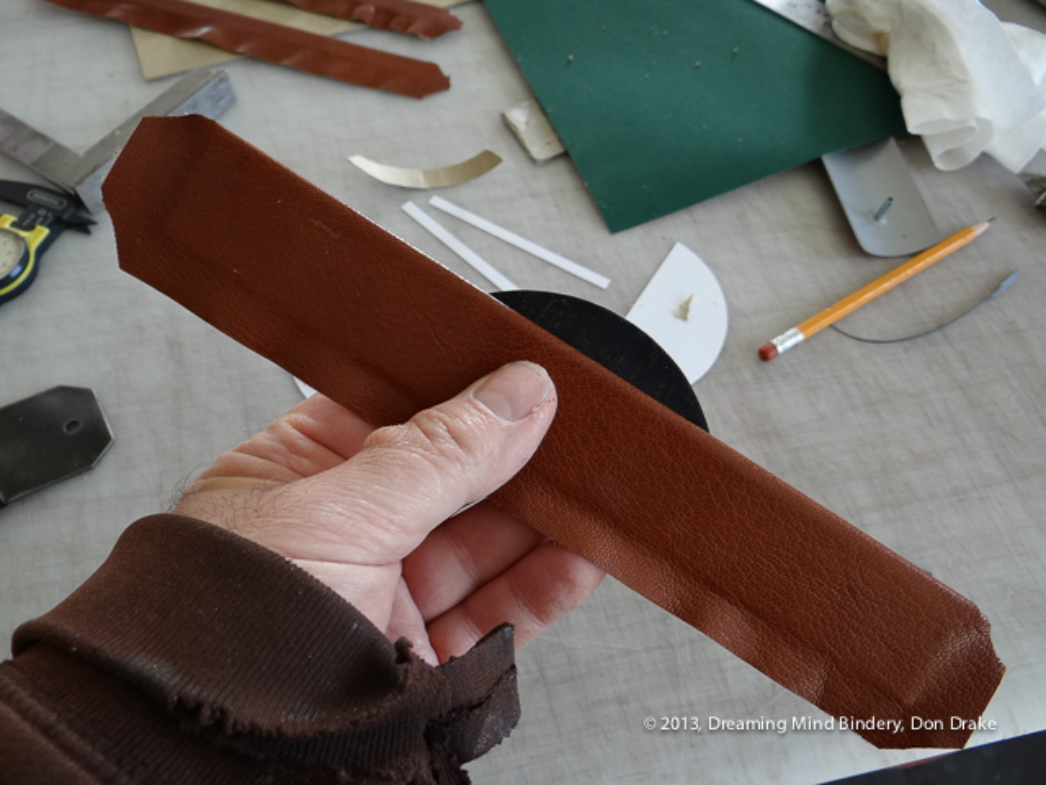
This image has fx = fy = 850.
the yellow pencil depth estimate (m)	0.393
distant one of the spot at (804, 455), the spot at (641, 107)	spot at (641, 107)
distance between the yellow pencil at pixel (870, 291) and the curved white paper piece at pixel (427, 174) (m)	0.219
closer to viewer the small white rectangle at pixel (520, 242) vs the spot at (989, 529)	spot at (989, 529)
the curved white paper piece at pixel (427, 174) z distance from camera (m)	0.421
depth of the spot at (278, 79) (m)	0.452
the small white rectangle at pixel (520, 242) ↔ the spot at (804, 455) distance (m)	0.163
